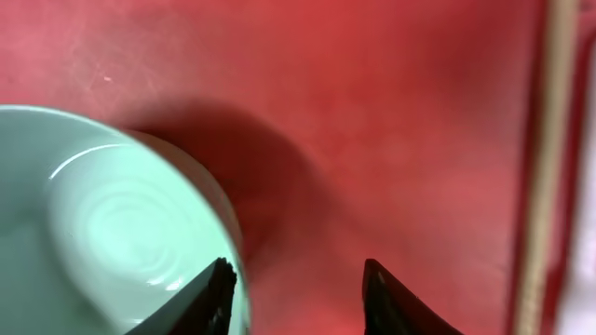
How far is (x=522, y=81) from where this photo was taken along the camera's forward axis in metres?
0.120

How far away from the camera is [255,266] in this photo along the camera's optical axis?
0.463ft

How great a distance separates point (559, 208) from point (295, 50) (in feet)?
0.435

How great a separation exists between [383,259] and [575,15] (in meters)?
0.123

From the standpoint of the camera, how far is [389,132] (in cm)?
12.6

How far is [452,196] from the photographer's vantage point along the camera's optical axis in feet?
0.431

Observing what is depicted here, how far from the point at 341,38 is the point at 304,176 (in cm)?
5.8

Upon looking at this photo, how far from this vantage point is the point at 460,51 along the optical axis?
0.389ft

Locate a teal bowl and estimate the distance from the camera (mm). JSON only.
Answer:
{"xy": [102, 232], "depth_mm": 135}

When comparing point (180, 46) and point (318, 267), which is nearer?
point (180, 46)

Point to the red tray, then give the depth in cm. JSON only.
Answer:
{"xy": [373, 93], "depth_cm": 12.3}

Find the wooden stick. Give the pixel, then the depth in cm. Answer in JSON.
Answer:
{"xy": [539, 167], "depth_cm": 12.8}

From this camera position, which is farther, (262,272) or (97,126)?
(262,272)

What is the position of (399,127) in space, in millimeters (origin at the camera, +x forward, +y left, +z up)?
(125, -42, 17)

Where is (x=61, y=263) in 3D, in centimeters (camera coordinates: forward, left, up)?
(13.8, 10.9, -4.4)

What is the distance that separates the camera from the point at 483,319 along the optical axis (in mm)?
144

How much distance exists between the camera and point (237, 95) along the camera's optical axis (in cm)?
12.4

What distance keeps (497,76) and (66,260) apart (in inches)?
8.02

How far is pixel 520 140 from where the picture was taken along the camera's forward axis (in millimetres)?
125
